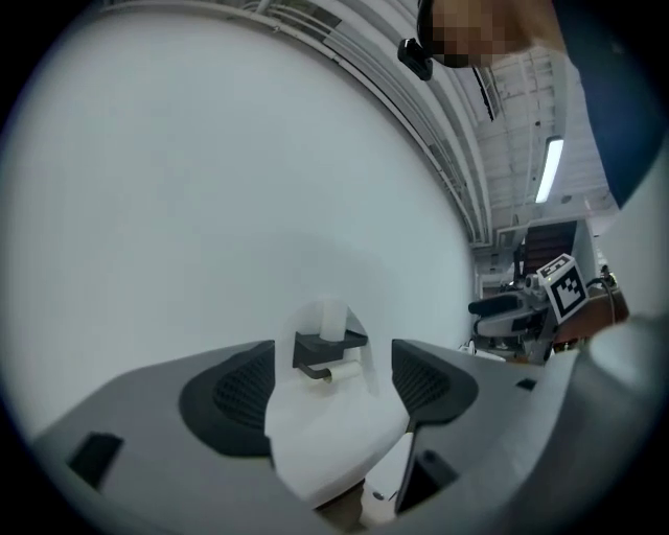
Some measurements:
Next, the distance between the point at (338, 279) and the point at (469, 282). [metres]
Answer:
3.116 m
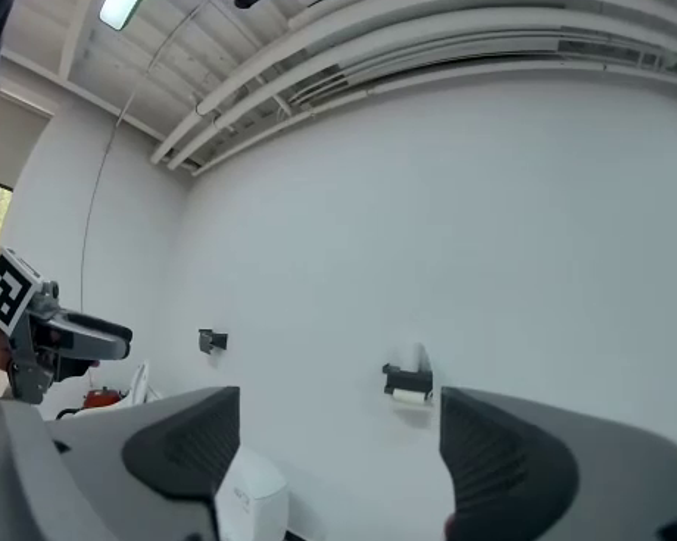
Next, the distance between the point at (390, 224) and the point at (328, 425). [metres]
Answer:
0.868 m
